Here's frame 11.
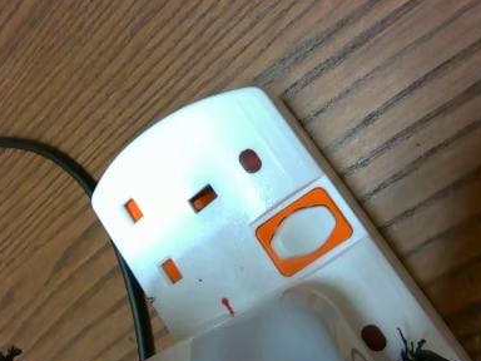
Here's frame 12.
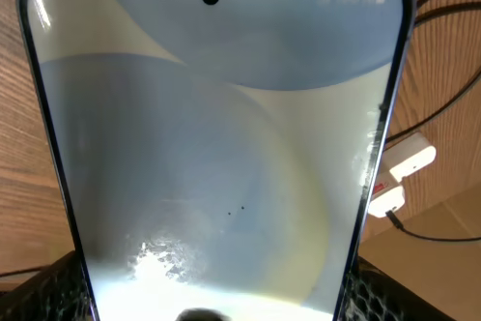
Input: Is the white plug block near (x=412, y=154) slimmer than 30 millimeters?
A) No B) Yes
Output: A
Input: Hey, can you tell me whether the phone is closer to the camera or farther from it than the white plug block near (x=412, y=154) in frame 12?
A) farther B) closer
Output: B
